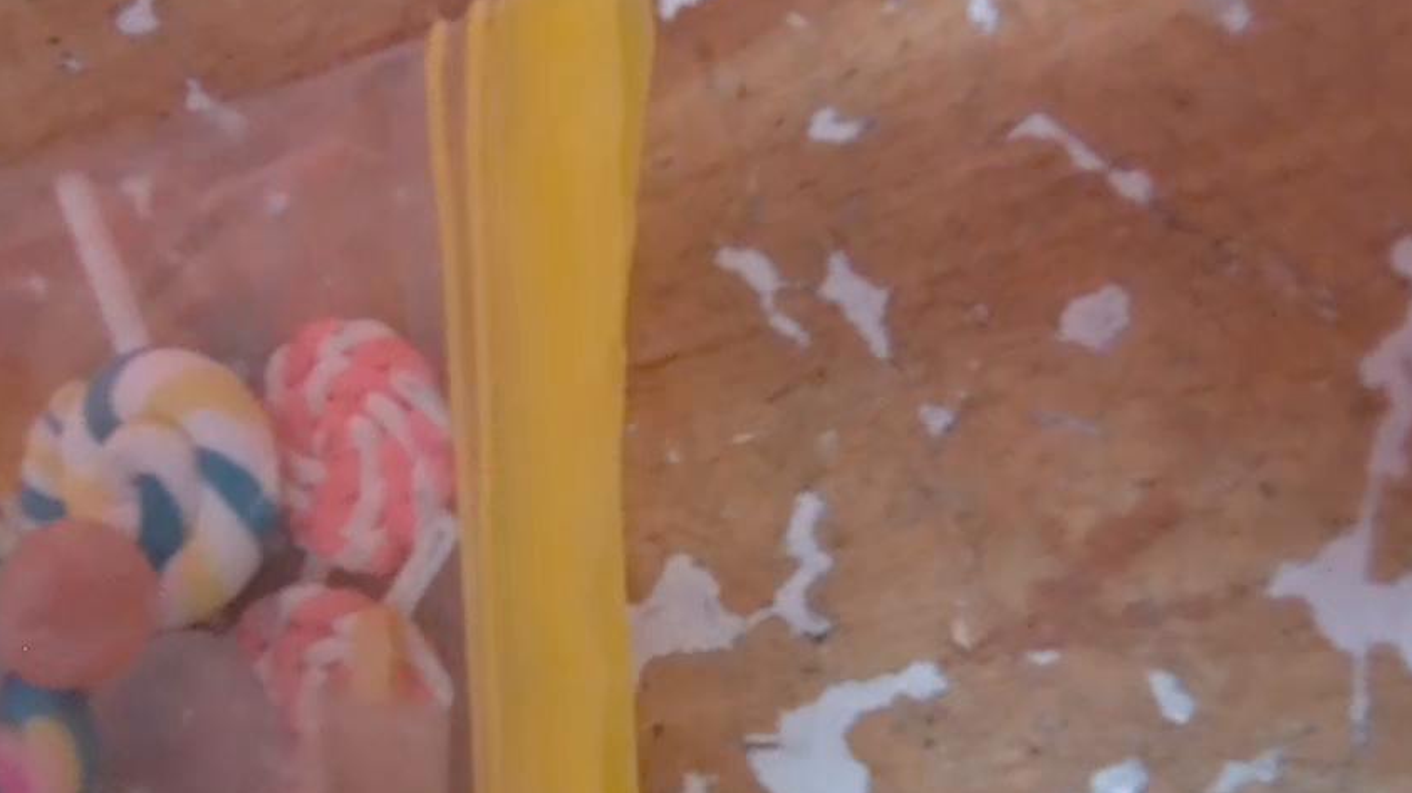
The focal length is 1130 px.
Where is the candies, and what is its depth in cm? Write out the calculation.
Position in the image: (151, 475)
Endpoints: (57, 392), (269, 554)
Size in the image = sqrt((269 - 57)^2 + (554 - 392)^2) = 267 px
True size ≈ 2.8 cm
Distance = focal length * true size / size in the image = 1130 * 2.8 / 267 = 11.9 cm
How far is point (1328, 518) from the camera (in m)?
0.103
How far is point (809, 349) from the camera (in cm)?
11.1
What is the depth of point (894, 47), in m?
0.109
